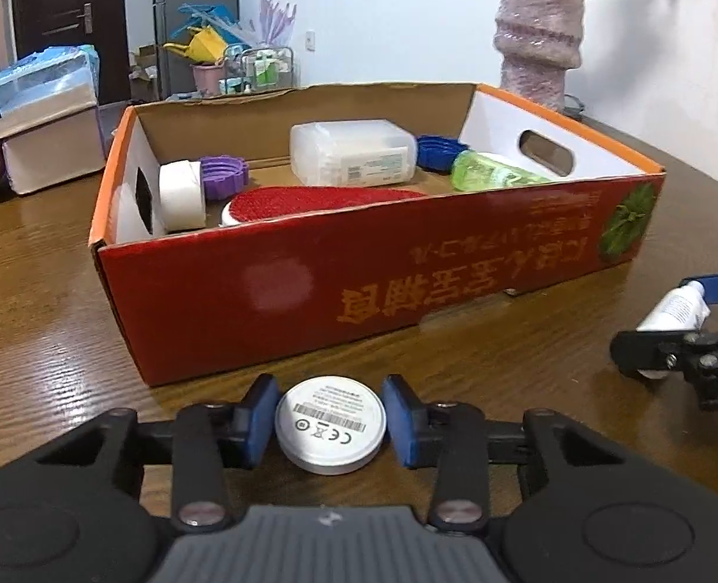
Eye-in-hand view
Question: Under 12 inches from the camera, the round disc at pixel column 330, row 424?
1. Yes 2. No
Answer: 1

Question: In three-dimensional space, how far apart are the point at column 458, row 229 and the round disc at pixel column 330, row 424?
1. 3.7 inches 2. 7.4 inches 3. 14.8 inches 4. 1.9 inches
Answer: 1

Question: Of the two, the point at column 607, row 130 and the point at column 83, row 150, which is closest to the camera?
1. the point at column 607, row 130 2. the point at column 83, row 150
Answer: 2

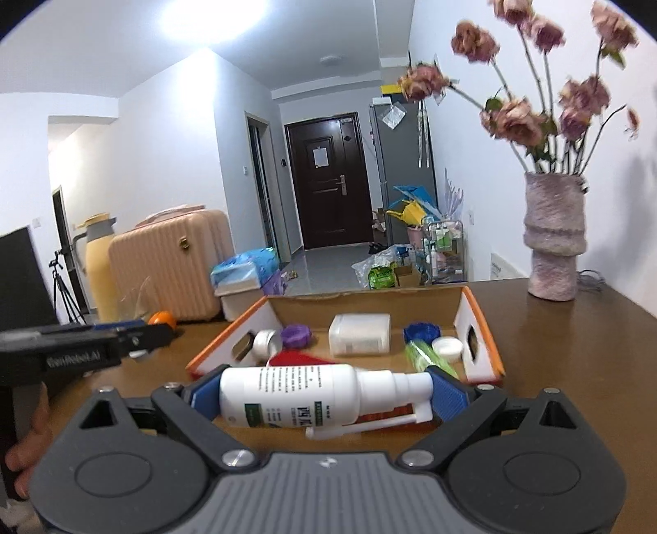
Question: Under 2 inches from the camera, the spray bottle at pixel column 304, row 394?
1. No 2. Yes
Answer: 1

Question: In three-dimensional space, how far apart are the wooden table at pixel column 575, row 329 and the cardboard box at pixel column 481, row 325?
1. 2.2 inches 2. 9.0 inches 3. 4.4 inches
Answer: 2

Question: Of the two, the point at column 407, row 191 and the white tub at pixel column 360, row 334, which is closest to the camera?
1. the point at column 407, row 191 2. the white tub at pixel column 360, row 334
Answer: 2

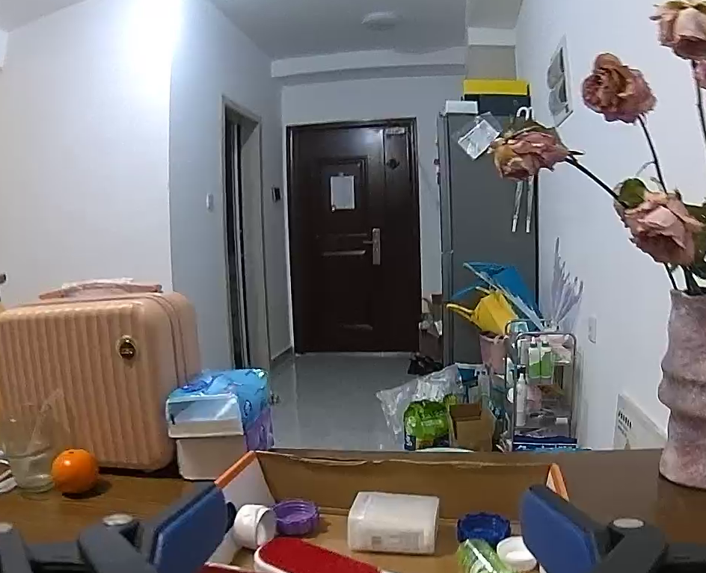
Question: Under 30 inches from the camera, the green bottle at pixel column 488, row 565?
1. No 2. Yes
Answer: 2

Question: In three-dimensional space, how far apart are the blue cap at pixel column 486, row 527 and the point at column 520, row 25?
1. 30.9 inches 2. 65.3 inches 3. 138.2 inches 4. 14.6 inches
Answer: 3

Question: Of the two, the blue cap at pixel column 486, row 527 and the point at column 178, row 265, which is closest to the camera?
1. the blue cap at pixel column 486, row 527 2. the point at column 178, row 265
Answer: 1

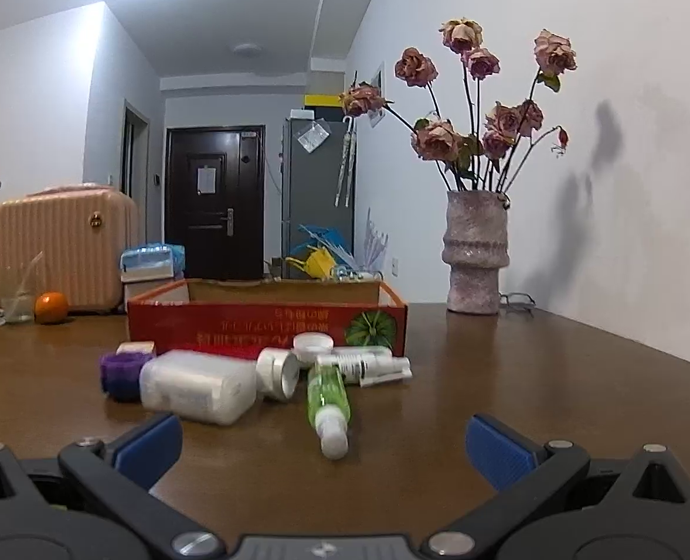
Question: Under 9 inches from the camera, the brown table at pixel column 529, row 370?
1. No 2. Yes
Answer: 1

Question: In three-dimensional space, how far apart are the silver-capped jar at pixel column 278, row 370 and the purple ridged cap at pixel column 123, row 370?
1. 5.5 inches 2. 3.0 inches 3. 1.6 inches 4. 0.9 inches
Answer: 1

Question: Of the two, the green bottle at pixel column 329, row 397 and the red cardboard box at pixel column 265, row 321, which is closest to the camera?
1. the red cardboard box 2. the green bottle
Answer: 2

